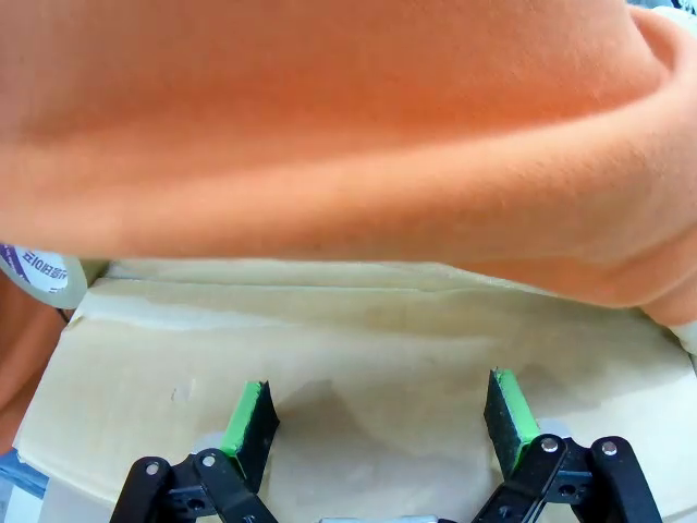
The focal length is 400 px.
Could you estimate how far the surface at [682, 360] is from the camera? No need to be exact. -> Close to 14 cm.
How far from the camera would you say the surface at [144, 426] is? No need to be exact. -> Estimated at 14 cm.
I need to know: is the surface at [60, 400] over 24 cm from the camera? -> no
